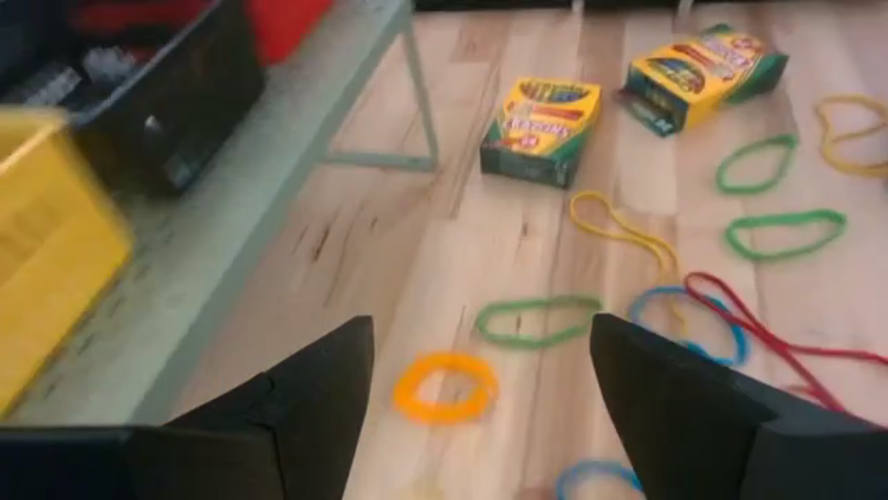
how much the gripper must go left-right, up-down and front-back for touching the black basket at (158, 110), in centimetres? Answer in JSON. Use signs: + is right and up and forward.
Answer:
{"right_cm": -11.9, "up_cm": 4.9, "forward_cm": 7.9}
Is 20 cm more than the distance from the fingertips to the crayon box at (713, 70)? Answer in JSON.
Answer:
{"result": false}
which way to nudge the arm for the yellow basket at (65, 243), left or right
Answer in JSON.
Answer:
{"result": "left"}
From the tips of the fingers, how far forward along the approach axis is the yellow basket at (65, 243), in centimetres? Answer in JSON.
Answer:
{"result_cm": 4.6}
